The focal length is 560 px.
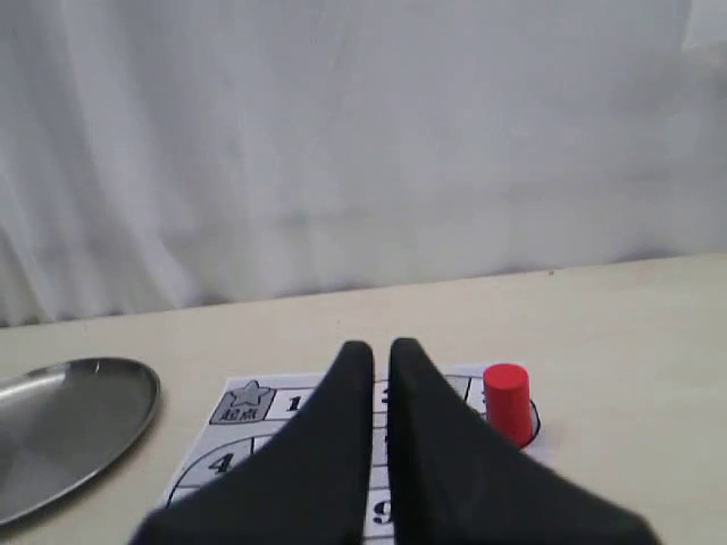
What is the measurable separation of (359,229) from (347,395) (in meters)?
0.64

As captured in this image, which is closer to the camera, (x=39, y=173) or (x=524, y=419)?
(x=524, y=419)

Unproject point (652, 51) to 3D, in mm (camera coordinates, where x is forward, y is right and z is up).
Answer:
(612, 315, 215)

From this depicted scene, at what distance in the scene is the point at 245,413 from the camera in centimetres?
52.2

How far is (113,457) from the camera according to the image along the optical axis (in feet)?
1.53

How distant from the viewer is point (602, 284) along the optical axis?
657 millimetres

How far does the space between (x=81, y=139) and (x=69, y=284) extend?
0.703ft

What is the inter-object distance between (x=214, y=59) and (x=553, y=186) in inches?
16.90

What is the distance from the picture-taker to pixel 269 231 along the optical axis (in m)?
0.73

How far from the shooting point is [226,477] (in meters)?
0.07

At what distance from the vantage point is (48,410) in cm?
57.7

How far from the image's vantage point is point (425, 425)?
8.1cm

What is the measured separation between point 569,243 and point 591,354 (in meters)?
0.22

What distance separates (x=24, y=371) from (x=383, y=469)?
1.612ft

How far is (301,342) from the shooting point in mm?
636

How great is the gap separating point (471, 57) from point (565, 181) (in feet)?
0.61

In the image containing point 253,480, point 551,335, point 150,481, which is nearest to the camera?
point 253,480

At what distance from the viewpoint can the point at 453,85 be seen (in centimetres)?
64.3

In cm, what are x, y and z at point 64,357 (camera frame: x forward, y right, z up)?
(69.9, -36.7, -13.2)

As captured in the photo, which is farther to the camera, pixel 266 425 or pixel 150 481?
pixel 266 425

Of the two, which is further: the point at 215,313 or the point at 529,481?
the point at 215,313

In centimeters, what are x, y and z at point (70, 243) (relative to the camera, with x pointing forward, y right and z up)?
(76.7, -39.4, 0.9)

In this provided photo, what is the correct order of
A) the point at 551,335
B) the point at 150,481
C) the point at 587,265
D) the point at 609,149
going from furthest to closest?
the point at 587,265, the point at 609,149, the point at 551,335, the point at 150,481
